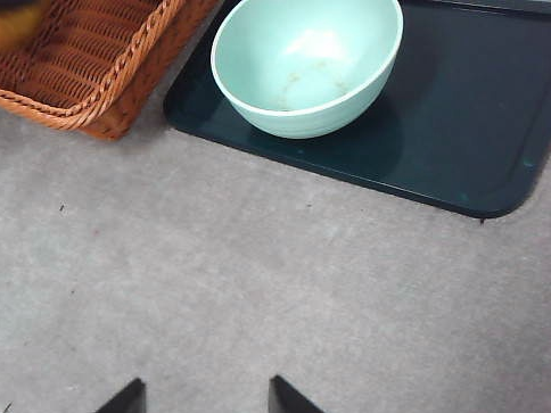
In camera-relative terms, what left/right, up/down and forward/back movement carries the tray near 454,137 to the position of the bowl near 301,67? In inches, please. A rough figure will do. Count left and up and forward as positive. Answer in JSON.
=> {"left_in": 3, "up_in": 3, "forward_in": 2}
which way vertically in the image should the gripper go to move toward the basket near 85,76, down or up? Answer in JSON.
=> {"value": "up"}
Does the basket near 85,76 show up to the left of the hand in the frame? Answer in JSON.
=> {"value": true}
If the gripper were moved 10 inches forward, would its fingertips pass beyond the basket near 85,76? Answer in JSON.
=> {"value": false}
